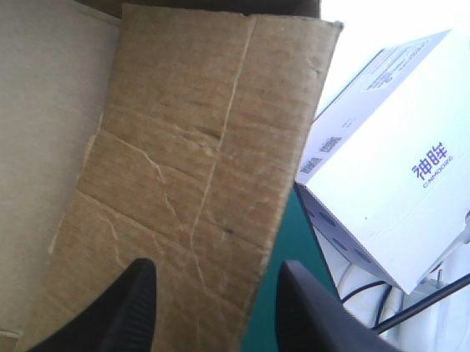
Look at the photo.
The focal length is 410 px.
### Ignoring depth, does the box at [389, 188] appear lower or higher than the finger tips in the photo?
higher

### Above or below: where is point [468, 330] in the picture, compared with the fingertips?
below

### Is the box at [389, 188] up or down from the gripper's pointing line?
down

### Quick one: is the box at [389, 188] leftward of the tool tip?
no

